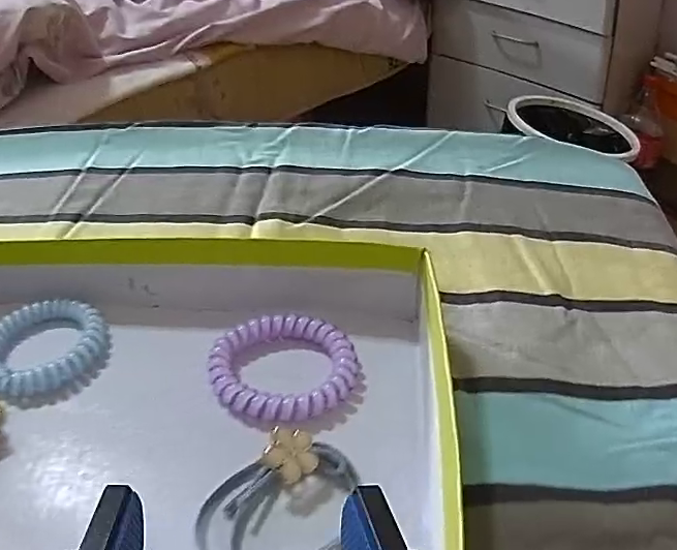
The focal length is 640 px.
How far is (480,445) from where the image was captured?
20.7 centimetres

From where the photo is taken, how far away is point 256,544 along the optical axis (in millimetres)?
174

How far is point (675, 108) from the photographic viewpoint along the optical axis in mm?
1182

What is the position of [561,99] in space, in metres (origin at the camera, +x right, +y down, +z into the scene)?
(0.425, -0.332, 1.117)

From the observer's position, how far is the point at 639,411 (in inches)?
8.62

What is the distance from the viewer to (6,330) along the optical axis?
236mm

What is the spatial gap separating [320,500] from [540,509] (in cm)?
7.0

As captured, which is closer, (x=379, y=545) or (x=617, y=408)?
(x=379, y=545)

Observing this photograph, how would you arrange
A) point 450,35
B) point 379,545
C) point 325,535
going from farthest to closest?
point 450,35, point 325,535, point 379,545

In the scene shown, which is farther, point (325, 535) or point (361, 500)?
point (325, 535)

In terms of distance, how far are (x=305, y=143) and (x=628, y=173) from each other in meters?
0.20

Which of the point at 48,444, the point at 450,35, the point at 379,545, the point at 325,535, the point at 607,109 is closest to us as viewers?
the point at 379,545

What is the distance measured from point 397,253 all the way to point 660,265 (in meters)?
0.15

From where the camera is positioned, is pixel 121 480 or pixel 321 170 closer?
pixel 121 480

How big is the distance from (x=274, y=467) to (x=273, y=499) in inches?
0.48

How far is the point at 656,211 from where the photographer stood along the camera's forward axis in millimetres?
339

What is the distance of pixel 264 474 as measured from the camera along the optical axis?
0.617 ft

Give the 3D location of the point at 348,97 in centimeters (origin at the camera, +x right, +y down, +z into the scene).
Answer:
(2.7, -35.2, 123.3)

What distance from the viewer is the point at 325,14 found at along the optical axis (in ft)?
3.37

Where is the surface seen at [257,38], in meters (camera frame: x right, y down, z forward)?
(-0.119, -0.385, 0.978)

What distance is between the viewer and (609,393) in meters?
0.23

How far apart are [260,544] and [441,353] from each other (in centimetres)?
8.1

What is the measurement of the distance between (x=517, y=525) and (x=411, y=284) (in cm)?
10.0
